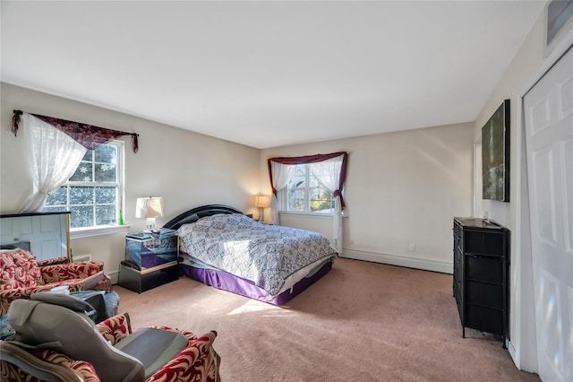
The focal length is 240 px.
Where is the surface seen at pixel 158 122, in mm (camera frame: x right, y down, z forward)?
(-1981, -1064, 3674)

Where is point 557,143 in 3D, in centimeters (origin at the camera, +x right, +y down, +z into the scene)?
(147, -26, 128)

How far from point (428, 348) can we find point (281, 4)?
2720 mm

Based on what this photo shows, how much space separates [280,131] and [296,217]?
1.99m

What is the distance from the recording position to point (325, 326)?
2266 millimetres

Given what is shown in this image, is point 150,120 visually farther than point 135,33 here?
Yes

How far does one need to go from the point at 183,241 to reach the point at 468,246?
11.2 ft

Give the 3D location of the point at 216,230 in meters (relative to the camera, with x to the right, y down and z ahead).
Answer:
(-1.09, 0.62, 3.66)

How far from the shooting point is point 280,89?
2.51 m

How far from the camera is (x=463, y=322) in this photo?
81.7 inches

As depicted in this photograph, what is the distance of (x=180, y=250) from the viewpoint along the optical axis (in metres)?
3.55

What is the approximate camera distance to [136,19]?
150cm

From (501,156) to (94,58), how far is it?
11.4ft

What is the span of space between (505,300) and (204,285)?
127 inches

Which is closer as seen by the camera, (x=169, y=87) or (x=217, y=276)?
(x=169, y=87)

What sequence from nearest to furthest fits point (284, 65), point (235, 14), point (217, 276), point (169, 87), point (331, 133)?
point (235, 14) < point (284, 65) < point (169, 87) < point (217, 276) < point (331, 133)

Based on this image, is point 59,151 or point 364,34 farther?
point 59,151

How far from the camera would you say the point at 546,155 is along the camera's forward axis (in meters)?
1.39

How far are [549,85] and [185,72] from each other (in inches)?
102

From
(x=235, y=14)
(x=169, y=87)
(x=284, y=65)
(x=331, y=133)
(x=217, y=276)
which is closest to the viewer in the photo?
(x=235, y=14)

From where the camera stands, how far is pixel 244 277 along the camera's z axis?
9.32 feet

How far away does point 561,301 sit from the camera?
1292 mm

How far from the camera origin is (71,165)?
9.03 feet
